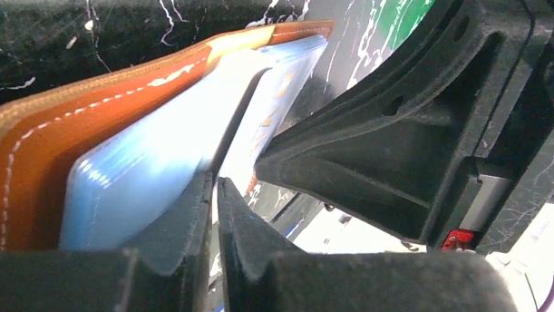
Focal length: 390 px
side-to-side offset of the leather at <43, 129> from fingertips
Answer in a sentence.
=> The lateral move that lines the hand up with the leather at <43, 129> is 2.9 cm left.
